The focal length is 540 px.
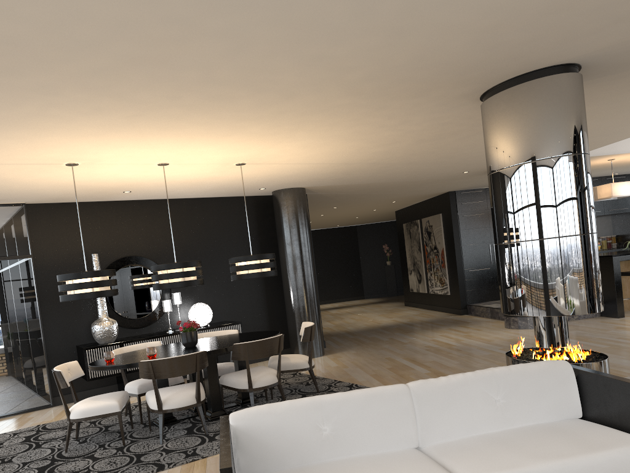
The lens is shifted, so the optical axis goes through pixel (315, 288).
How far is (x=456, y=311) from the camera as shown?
12.2 m

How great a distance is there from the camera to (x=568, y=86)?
3.97 metres

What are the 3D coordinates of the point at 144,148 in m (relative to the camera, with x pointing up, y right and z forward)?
(1.29, -1.57, 4.99)

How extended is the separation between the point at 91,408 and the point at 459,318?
27.0 ft

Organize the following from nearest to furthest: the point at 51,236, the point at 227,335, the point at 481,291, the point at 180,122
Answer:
the point at 180,122 < the point at 227,335 < the point at 51,236 < the point at 481,291

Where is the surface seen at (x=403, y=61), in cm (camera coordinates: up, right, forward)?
(147, 57, 352)

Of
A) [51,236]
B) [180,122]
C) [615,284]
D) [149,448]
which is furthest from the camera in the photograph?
[615,284]

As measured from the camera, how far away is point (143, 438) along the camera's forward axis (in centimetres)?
525

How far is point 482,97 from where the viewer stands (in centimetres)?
459

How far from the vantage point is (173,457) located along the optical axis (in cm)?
460

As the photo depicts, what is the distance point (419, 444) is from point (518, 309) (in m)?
1.97

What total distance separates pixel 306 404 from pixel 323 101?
248 cm

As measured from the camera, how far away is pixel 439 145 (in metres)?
6.53

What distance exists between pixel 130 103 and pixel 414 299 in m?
11.9

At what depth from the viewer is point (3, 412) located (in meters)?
7.01

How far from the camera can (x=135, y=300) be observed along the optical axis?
791 centimetres

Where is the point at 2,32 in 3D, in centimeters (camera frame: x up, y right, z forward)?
(119, -145, 253)

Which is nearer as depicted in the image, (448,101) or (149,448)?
(448,101)

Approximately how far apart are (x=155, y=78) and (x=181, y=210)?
512 cm

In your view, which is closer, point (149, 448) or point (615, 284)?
point (149, 448)

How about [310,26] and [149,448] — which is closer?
[310,26]

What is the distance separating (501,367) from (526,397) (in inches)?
7.9

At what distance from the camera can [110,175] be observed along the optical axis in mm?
6021
